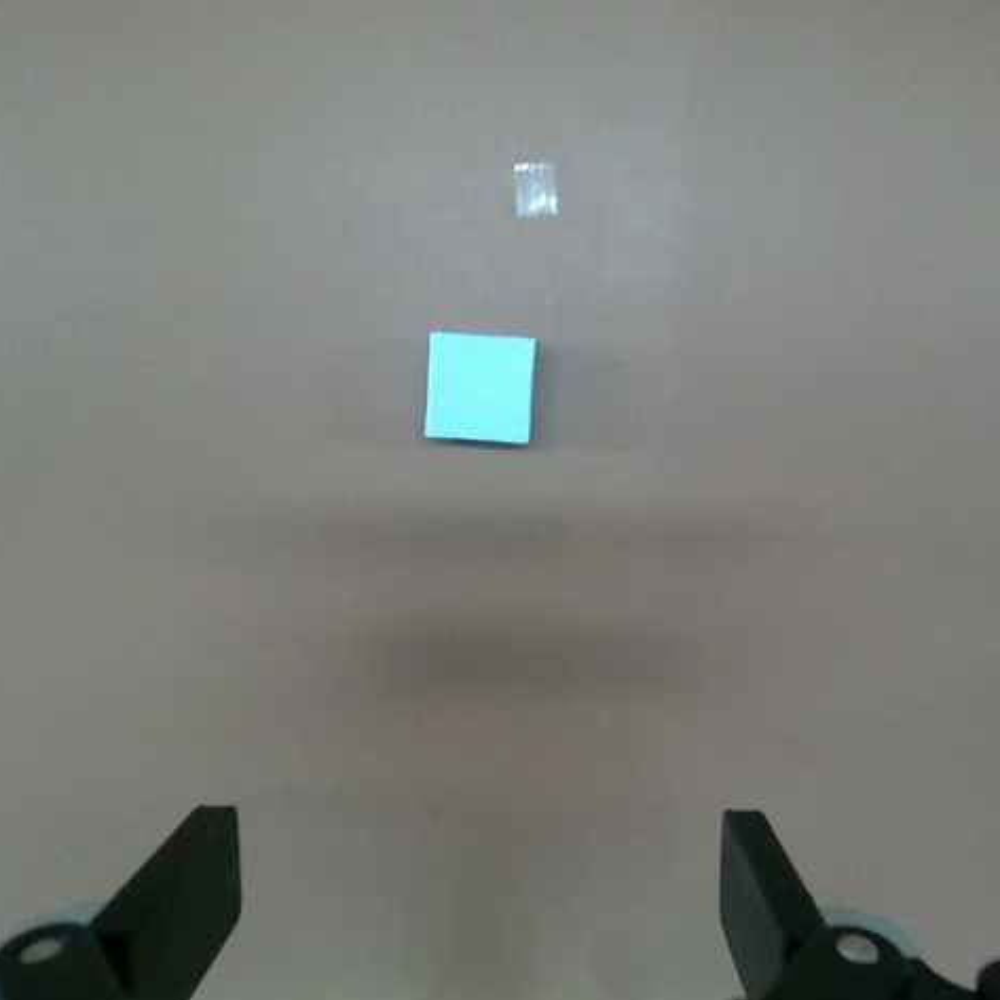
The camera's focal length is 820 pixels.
(1) Report the blue block's offset above or below the gripper's aim line in the end effector's frame. [cm] Return JSON. Count down as positive.
Solution: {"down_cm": -10.4}
(2) By how much should the gripper move forward to bring its tips level with the blue block (cm)? Return JSON.
Solution: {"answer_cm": 32.4}
(3) How far do I shift left or right to line up with the blue block (cm)? Return JSON. Use signs: + is right.
Solution: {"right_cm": -2.3}
